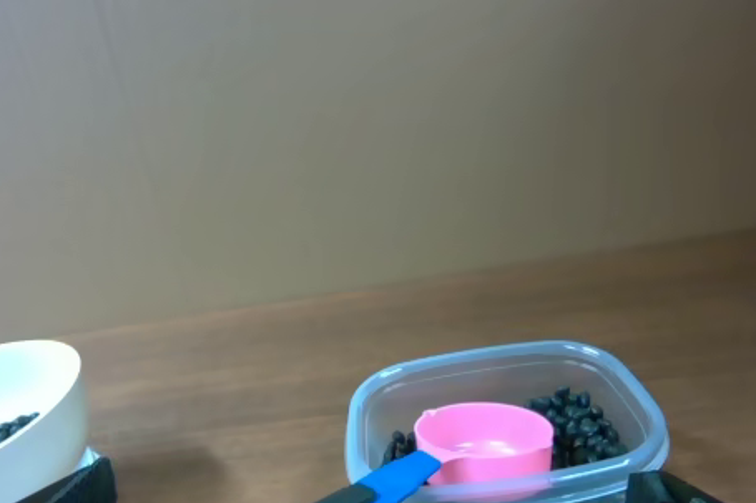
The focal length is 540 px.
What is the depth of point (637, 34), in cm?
53.6
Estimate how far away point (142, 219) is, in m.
0.599
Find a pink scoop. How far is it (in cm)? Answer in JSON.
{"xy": [489, 439], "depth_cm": 31.6}
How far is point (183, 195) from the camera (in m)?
0.589
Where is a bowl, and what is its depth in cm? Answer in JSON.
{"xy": [9, 380], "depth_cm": 39.3}
